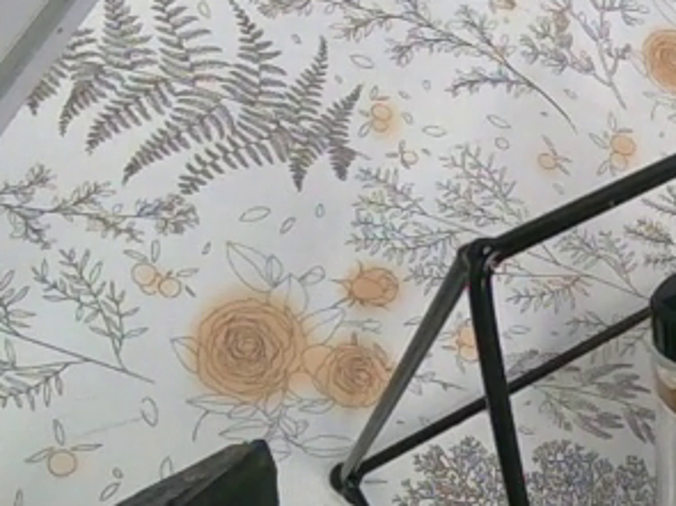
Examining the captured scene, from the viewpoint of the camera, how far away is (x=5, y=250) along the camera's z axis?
400 millimetres

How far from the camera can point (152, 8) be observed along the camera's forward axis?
0.46m

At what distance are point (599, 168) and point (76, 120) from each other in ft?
0.74

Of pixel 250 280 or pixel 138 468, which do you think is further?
pixel 250 280

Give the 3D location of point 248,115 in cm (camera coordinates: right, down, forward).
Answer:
(-3.4, -5.7, 44.1)

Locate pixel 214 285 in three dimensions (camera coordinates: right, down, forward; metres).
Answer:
(-0.046, 0.013, 0.407)

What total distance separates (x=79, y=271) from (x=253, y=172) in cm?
7.9

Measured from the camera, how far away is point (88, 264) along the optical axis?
1.321 feet

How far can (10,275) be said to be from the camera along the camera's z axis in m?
0.40

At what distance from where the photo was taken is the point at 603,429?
40.4 centimetres

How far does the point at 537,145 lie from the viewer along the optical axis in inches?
18.05

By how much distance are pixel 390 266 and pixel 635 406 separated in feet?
0.40

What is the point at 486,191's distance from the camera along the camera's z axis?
44.3cm

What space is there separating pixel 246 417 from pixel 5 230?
0.369ft

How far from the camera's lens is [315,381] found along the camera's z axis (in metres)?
0.40

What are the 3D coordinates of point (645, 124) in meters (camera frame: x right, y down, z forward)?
(0.151, -0.064, 0.474)

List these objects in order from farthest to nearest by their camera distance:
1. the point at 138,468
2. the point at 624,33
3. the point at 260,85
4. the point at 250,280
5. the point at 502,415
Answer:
1. the point at 624,33
2. the point at 260,85
3. the point at 250,280
4. the point at 138,468
5. the point at 502,415

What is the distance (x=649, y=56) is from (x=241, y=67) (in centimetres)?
20.3

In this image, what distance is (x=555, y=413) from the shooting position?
1.323 feet

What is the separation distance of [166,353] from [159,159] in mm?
83

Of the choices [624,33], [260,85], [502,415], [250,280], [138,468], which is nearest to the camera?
[502,415]

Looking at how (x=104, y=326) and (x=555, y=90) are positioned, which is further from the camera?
(x=555, y=90)
